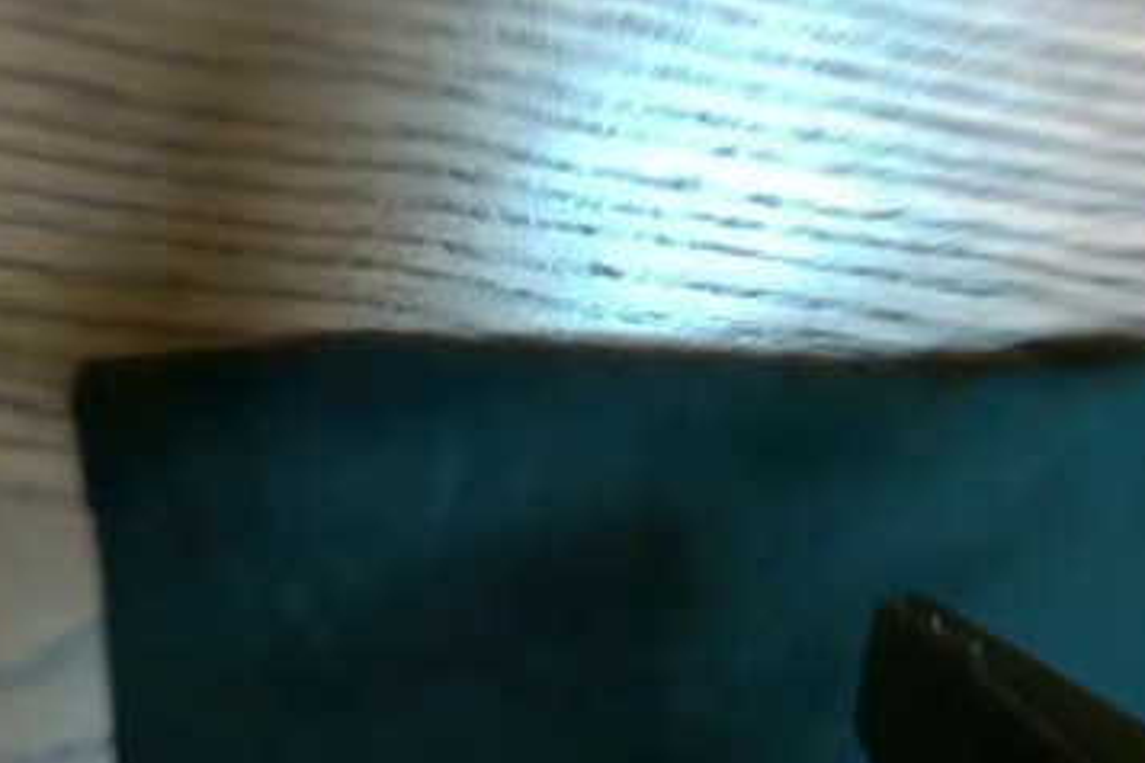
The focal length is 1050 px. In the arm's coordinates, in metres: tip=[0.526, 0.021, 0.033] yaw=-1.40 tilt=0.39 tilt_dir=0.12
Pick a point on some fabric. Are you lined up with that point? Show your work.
Fabric: at (498, 569)
Going straight down, the gripper lands at: (413, 520)
Gap right in the image ≈ 0.010 m
Gap up in the image ≈ -0.007 m
Image right, in the arm's axes = (cos(yaw), sin(yaw)) = (cos(-1.40), sin(-1.40)) = (0.170, -0.985)
Image up, in the arm's axes = (-sin(yaw), cos(yaw)) = (0.985, 0.170)
Move = gap right · image right + gap up · image up = 0.010 · (0.170, -0.985) + (-0.007) · (0.985, 0.170) = (-0.005, -0.011) m
New position = tip + move = (0.526, 0.021) + (-0.005, -0.011) = (0.521, 0.010) m
Distance to move = √((-0.005)² + (-0.011)²) = 0.012 m
Lined up (within 0.02 m)? 0.012 < 0.02, so yes
